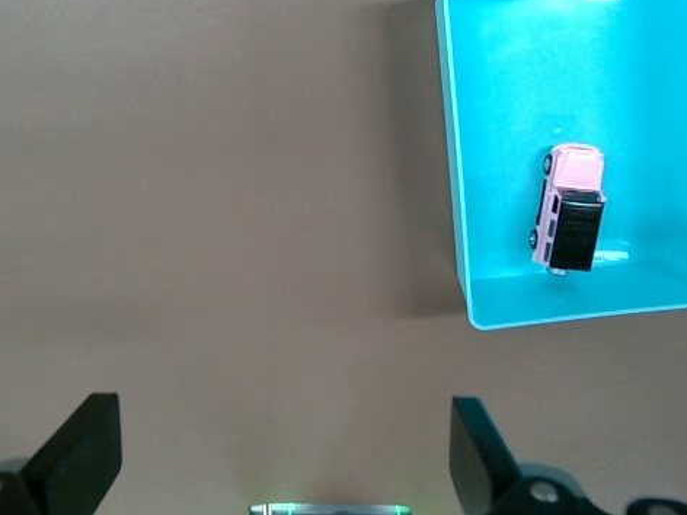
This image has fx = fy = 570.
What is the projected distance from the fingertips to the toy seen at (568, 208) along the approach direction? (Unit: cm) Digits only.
37.7
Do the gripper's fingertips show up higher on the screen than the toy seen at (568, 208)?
no
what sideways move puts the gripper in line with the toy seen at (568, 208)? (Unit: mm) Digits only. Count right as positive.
+244
